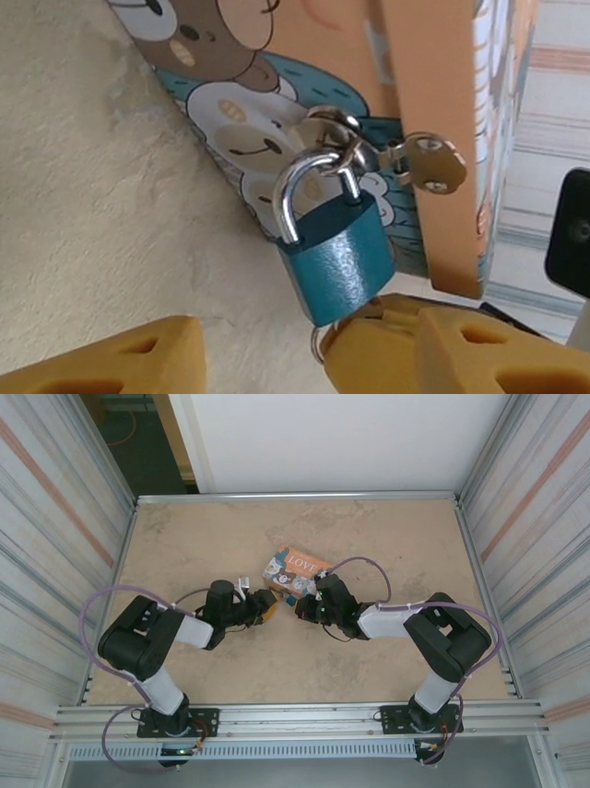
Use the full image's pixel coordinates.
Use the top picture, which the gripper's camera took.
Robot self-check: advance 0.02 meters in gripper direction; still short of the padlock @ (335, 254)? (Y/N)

Y.

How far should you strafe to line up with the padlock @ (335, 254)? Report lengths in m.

0.007 meters to the right.

